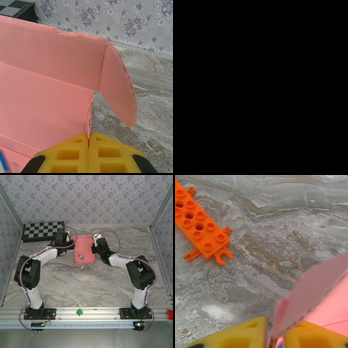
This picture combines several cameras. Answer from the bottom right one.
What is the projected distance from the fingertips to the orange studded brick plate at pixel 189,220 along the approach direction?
Approx. 4.4 inches
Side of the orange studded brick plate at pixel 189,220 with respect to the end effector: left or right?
Left
